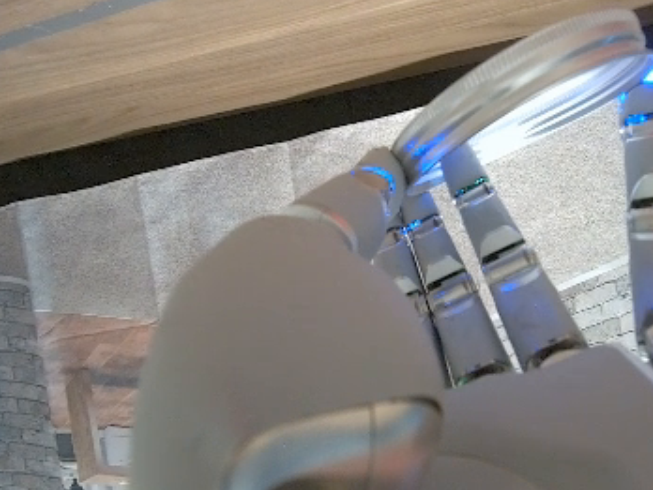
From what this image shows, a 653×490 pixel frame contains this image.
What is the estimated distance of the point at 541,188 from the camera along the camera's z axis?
1.432ft

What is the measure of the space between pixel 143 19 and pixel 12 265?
0.524 m

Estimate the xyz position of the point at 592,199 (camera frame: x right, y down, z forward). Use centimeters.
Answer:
(28.7, -4.5, 41.9)

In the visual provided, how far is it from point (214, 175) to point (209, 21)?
0.220 meters

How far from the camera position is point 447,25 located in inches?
16.75

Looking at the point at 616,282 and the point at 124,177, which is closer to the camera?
the point at 616,282

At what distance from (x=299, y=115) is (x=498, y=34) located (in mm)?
270

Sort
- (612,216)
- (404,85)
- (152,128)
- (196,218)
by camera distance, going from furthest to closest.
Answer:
(152,128) > (196,218) > (404,85) > (612,216)

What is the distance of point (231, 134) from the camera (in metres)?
0.629

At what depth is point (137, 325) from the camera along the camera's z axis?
2.115 ft

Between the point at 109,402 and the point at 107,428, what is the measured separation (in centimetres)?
3.9

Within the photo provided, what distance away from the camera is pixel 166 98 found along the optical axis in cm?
56.3

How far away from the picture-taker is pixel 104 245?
66.2 centimetres

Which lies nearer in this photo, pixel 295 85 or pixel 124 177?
pixel 295 85

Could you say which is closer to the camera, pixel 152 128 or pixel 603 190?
pixel 603 190

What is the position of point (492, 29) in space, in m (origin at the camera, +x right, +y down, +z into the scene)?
(0.179, -0.212, 0.438)

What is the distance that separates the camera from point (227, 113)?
0.629 metres

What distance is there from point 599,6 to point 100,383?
795 mm

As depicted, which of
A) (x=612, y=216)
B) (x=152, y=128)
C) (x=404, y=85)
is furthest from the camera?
(x=152, y=128)

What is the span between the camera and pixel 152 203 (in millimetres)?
625

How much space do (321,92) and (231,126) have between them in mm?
144

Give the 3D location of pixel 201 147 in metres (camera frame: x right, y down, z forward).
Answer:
(-0.177, -0.129, 0.646)

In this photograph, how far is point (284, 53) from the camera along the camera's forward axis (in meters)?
0.467
